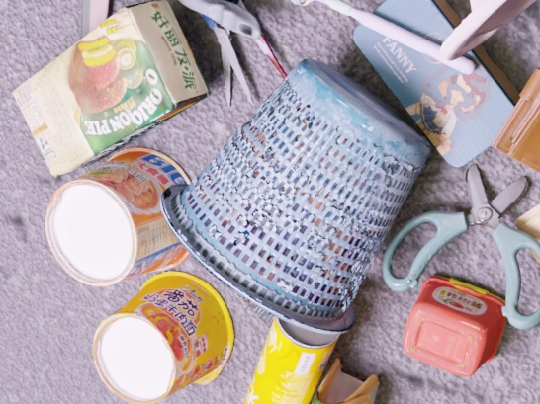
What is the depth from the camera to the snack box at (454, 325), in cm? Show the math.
Opposite edges: (410, 309), (500, 343)
True size across the view ≈ 9.5 cm
Size in pixels = sqrt((500 - 410)^2 + (343 - 309)^2) = 96 px
Focal length ≈ 910 px
Distance from the camera = focal length * true size / size in pixels = 910 * 9.5 / 96 = 90.1 cm
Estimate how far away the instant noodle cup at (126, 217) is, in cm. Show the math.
Opposite edges: (50, 250), (187, 250)
True size across the view ≈ 15.3 cm
Size in pixels = 187 - 50 = 137 px
Distance from the camera = focal length * true size / size in pixels = 910 * 15.3 / 137 = 101.6 cm
